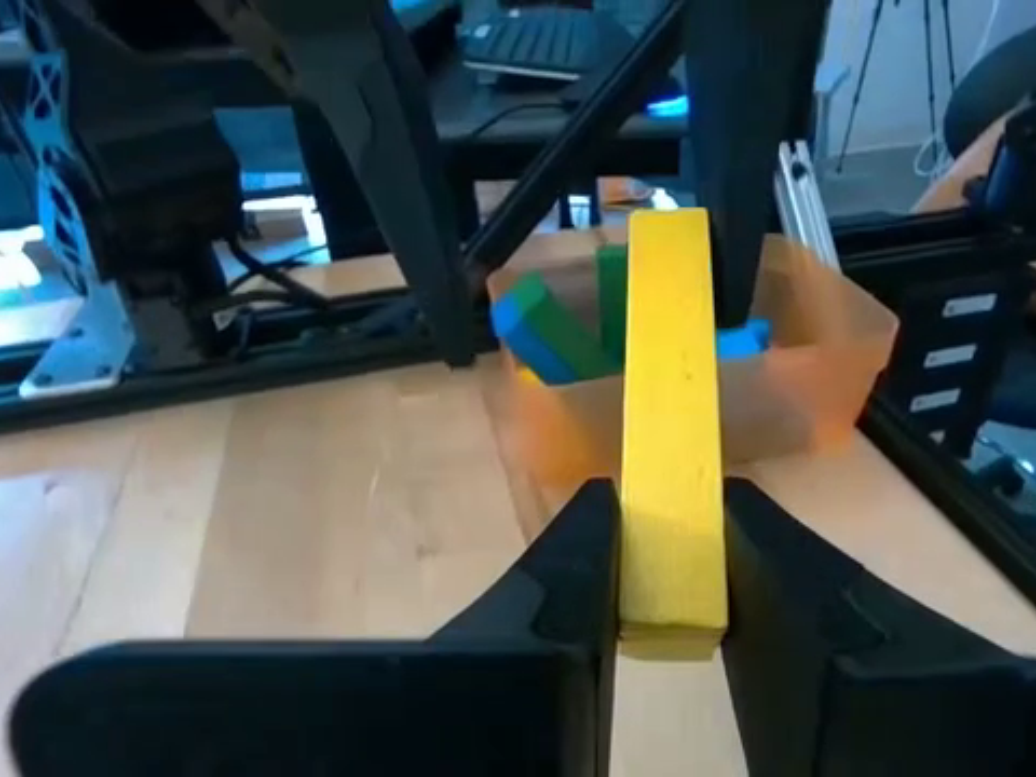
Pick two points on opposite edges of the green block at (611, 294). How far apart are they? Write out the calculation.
True span ≈ 5.6 cm
Edge pixels: (611, 244), (611, 357)
Span in pixels = 357 − 244 = 113 px
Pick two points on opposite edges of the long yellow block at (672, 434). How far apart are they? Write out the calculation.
True span ≈ 1.4 cm
Edge pixels: (624, 434), (719, 434)
Span in pixels = 719 − 624 = 95 px
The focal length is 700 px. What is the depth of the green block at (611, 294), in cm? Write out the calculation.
Depth = focal length × true span ÷ span in pixels = 700 × 5.6 ÷ 113 = 34.7 cm
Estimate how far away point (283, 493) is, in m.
0.342
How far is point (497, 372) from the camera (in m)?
0.428
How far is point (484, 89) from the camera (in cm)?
78.8
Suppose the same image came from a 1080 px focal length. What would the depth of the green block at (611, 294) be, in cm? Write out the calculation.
Depth = focal length × true span ÷ span in pixels = 1080 × 5.6 ÷ 113 = 53.5 cm
